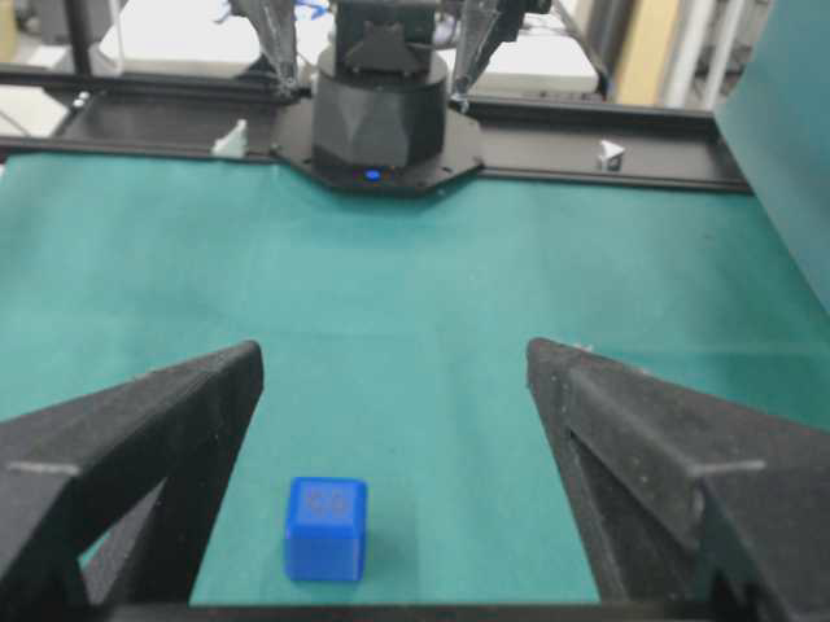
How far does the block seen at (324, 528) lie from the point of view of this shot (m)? 0.408 m
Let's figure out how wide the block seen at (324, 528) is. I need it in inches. 1.5 in
